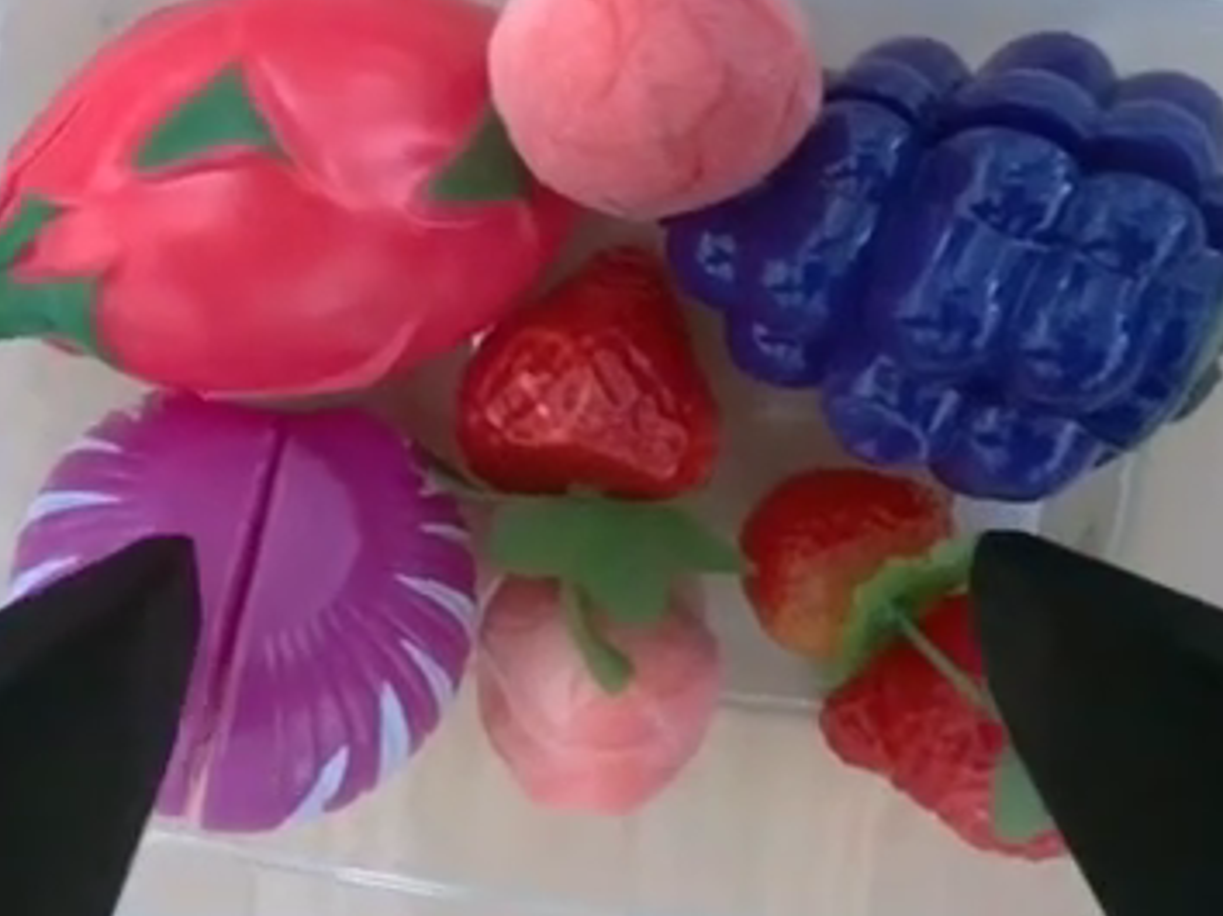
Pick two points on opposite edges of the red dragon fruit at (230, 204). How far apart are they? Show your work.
Physical size ~ 4.1 cm
Opposite edges: (148, 15), (313, 392)
Apparent size = sqrt((313 - 148)**2 + (392 - 15)**2) = 412 px
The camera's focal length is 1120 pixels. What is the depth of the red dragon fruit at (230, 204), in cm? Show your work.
Distance from the camera = focal length * physical size / apparent size = 1120 * 4.1 / 412 = 11.1 cm
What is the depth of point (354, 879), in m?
0.172
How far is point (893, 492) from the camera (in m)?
0.135
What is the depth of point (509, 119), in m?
0.104
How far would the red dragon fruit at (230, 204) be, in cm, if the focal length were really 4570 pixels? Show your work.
Distance from the camera = focal length * physical size / apparent size = 4570 * 4.1 / 412 = 45.5 cm
